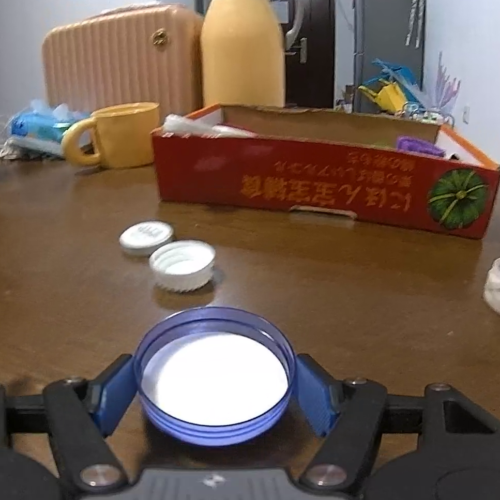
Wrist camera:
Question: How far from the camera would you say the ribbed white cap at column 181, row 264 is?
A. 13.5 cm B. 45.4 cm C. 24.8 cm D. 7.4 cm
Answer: C.

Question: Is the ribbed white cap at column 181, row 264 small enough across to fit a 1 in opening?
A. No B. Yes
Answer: A.

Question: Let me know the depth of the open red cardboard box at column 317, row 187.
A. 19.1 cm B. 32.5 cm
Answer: B.

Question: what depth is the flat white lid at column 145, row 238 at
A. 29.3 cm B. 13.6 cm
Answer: A.

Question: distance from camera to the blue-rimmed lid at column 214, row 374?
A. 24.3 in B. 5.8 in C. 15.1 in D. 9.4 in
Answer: B.

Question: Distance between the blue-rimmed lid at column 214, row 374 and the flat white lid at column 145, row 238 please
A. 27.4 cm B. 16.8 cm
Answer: B.

